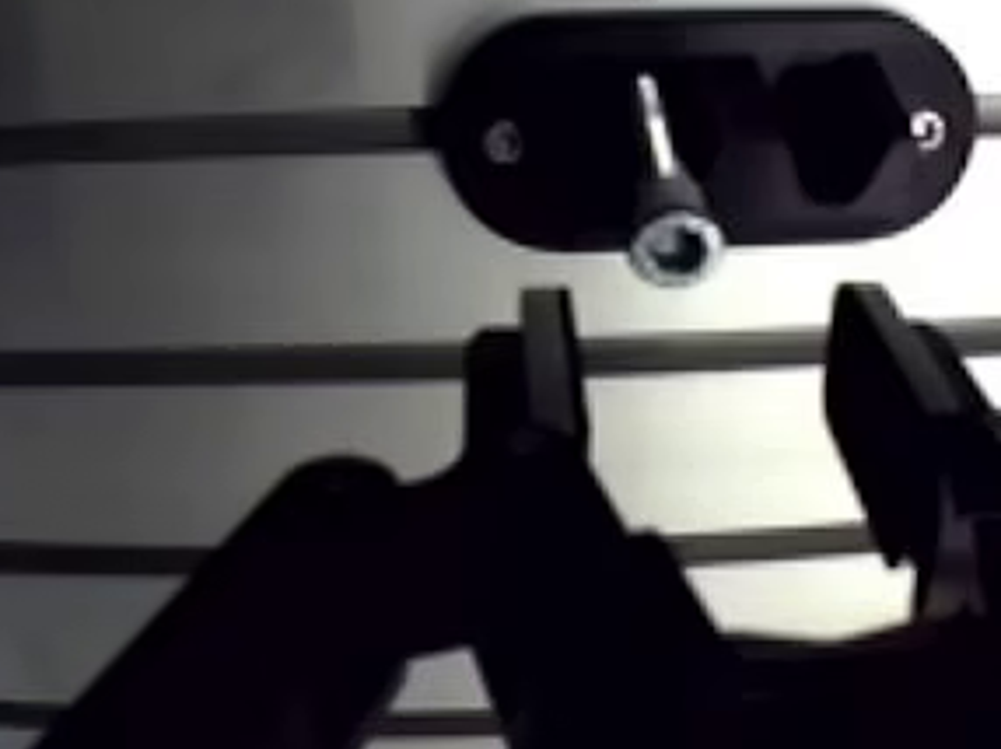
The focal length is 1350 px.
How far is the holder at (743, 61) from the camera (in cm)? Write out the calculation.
Actual size ≈ 10.7 cm
Edge pixels: (428, 134), (977, 123)
Apparent size = √((977 - 428)² + (134 - 123)²) = 549 px
Distance from the camera = focal length × actual size / apparent size = 1350 × 10.7 / 549 = 26.3 cm
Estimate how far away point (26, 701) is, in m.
0.313
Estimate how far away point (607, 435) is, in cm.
28.4
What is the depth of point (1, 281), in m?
0.272
